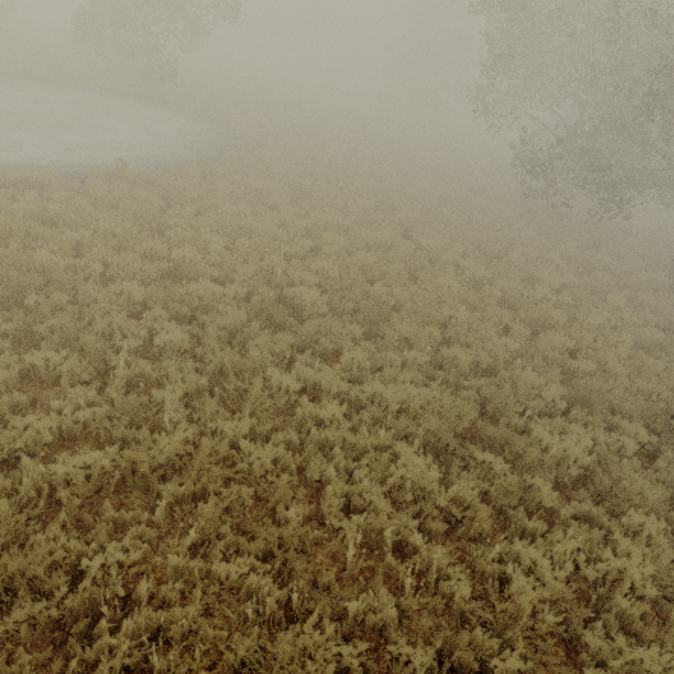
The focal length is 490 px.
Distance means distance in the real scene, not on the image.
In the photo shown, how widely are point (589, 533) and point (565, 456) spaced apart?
107 cm

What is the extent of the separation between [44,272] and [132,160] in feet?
30.4

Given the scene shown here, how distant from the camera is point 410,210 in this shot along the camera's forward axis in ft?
58.6

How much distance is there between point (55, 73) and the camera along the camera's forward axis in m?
25.2

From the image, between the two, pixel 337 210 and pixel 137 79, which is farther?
pixel 137 79

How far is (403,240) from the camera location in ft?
46.0

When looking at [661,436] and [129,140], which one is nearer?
[661,436]

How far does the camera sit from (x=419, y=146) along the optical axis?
3214 cm

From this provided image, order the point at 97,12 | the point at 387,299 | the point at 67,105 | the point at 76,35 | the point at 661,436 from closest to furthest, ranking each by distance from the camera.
the point at 661,436 < the point at 387,299 < the point at 67,105 < the point at 97,12 < the point at 76,35

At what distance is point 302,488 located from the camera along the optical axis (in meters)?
5.91

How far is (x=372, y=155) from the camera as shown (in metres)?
24.9

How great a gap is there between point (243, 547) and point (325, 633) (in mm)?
1227

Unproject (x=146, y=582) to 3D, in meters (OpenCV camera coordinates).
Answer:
(-1.79, 2.29, 4.88)

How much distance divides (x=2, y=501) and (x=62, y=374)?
2.21m

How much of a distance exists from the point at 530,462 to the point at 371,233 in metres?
8.63

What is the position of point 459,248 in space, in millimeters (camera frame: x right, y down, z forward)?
(3808, -2800, 14782)

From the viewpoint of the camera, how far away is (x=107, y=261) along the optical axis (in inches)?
378

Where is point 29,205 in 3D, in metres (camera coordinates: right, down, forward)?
(-6.36, -2.76, 10.04)

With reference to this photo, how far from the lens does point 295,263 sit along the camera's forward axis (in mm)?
11252

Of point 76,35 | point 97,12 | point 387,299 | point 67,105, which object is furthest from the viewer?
point 76,35

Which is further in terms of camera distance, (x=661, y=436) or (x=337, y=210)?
(x=337, y=210)

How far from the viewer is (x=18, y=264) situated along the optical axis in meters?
8.53
